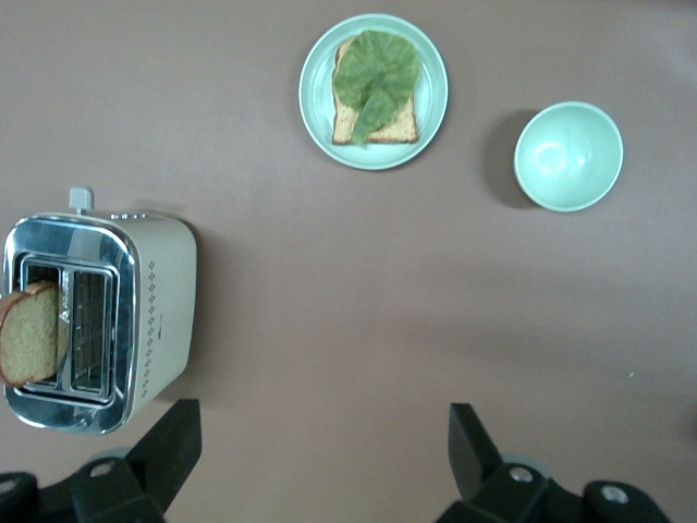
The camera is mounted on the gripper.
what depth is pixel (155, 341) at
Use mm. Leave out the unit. 509
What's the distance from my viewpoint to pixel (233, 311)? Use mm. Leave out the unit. 638
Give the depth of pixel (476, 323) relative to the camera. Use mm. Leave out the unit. 622
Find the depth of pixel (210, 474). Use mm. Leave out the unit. 679
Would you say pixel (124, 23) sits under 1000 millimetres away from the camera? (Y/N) Y
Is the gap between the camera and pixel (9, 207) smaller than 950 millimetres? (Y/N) Y
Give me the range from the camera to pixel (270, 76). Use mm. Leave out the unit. 586
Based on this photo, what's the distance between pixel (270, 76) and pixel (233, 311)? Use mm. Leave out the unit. 342
